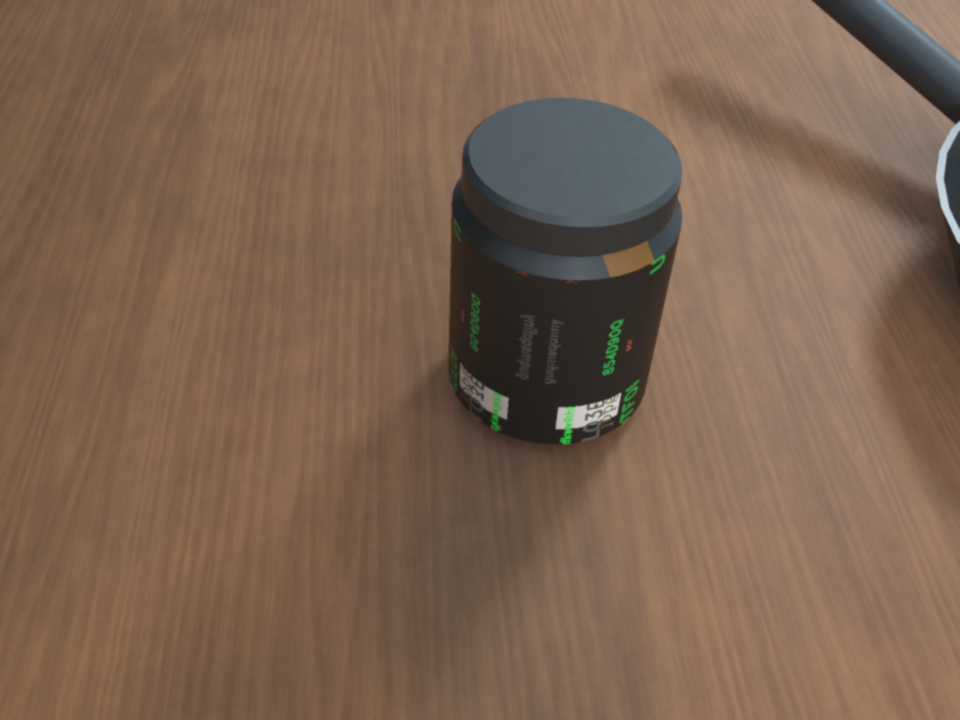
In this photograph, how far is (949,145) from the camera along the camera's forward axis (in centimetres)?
44.6

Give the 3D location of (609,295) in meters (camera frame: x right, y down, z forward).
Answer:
(0.040, -0.020, 0.323)

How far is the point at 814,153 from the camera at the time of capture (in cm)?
51.9

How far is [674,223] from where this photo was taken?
1.096 feet

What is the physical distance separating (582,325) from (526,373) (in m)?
0.029

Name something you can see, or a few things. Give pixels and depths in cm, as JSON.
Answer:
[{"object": "jar", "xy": [560, 266], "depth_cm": 31.6}]

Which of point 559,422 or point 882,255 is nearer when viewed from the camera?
point 559,422

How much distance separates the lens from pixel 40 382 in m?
0.392

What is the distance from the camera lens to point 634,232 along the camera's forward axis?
0.313 metres

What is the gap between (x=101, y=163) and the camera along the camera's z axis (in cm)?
49.1

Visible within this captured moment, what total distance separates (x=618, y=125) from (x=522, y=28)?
0.282m

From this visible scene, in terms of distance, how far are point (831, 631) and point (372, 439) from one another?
16.8cm

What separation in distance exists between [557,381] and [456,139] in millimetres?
208

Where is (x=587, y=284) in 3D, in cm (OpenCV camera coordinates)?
(3.3, -2.3, 31.8)

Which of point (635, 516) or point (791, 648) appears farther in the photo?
point (635, 516)

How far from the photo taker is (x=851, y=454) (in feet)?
1.250

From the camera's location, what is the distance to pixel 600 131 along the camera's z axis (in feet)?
1.109

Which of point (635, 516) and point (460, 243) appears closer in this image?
point (460, 243)
